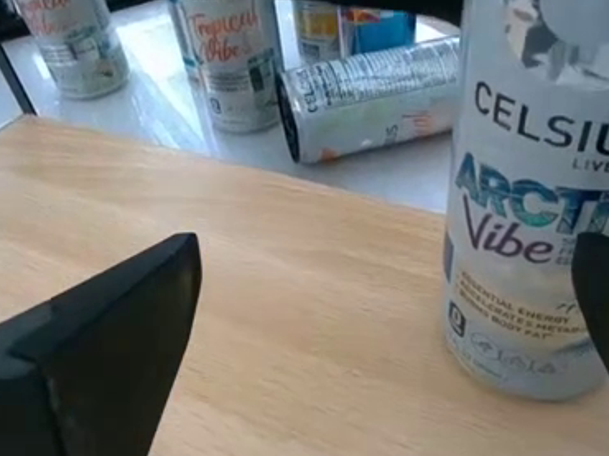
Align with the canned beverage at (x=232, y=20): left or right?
left
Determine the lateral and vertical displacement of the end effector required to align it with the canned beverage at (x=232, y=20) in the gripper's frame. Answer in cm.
left by 7.2 centimeters; up by 2.9 centimeters
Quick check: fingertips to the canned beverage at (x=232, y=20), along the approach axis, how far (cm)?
22.1 centimeters
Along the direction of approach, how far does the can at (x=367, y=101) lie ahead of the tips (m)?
0.197 meters
